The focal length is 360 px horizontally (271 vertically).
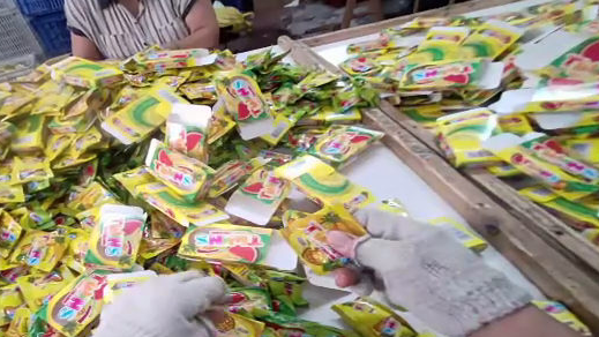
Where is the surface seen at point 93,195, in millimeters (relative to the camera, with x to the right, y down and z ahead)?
(-266, 43, 425)

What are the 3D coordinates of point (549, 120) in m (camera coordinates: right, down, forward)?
(0.279, -0.064, 0.600)

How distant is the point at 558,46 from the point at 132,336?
2.360 feet

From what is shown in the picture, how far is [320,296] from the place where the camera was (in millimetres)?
386

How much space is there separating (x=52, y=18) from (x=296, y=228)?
2135mm

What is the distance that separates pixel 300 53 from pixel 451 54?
1.172 ft

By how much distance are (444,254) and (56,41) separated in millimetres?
2169

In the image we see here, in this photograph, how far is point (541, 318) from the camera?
259 millimetres

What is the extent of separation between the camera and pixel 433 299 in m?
0.264

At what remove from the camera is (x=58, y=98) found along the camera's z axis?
457 mm

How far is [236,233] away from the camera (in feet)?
1.264

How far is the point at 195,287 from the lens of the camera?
255 millimetres

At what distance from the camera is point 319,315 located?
14.27 inches

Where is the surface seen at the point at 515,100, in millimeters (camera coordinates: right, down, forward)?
(247, -101, 611)

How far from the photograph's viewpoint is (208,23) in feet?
3.575

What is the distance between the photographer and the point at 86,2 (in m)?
0.997
